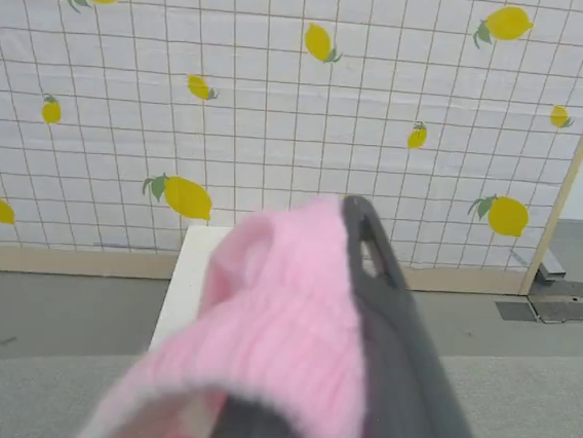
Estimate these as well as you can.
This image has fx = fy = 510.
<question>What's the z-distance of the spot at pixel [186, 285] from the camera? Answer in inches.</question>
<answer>31.8</answer>
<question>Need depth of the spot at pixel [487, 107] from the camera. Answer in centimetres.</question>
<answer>78.2</answer>
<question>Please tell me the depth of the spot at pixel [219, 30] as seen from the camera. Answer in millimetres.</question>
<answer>712</answer>
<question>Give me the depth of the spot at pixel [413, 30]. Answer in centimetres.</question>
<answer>71.1</answer>
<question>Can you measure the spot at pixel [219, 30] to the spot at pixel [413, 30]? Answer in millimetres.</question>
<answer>285</answer>
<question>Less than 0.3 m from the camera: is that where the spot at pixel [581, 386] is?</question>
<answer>no</answer>
